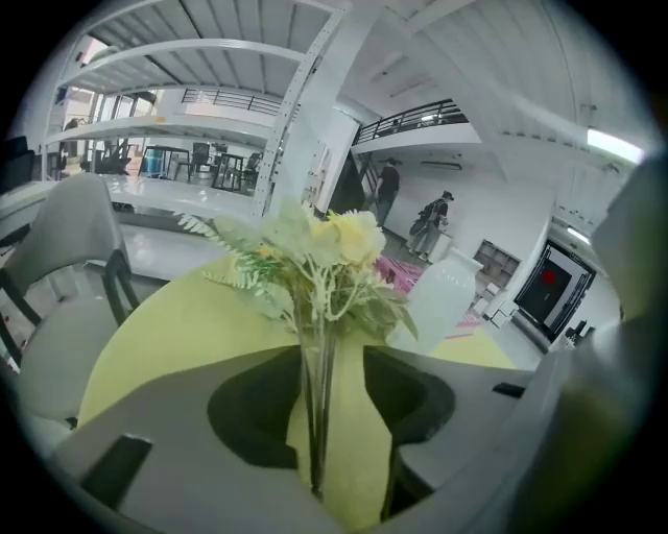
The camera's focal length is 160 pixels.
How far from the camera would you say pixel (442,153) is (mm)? 3159
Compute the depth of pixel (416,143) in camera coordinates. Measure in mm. 2772
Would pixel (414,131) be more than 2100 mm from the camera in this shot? Yes
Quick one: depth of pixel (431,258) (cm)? 327.4
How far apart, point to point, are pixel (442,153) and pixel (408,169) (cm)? 122.3
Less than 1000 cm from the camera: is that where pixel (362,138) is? Yes
